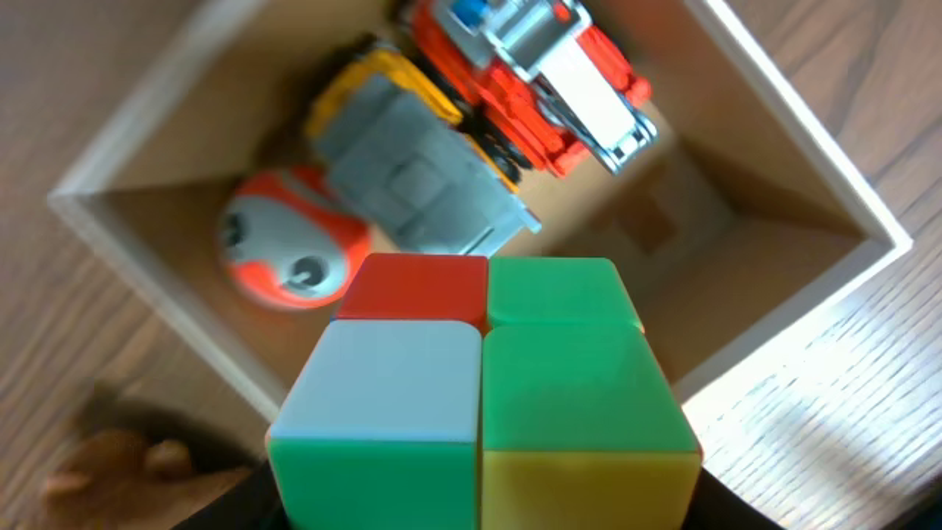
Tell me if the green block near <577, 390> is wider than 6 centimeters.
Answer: No.
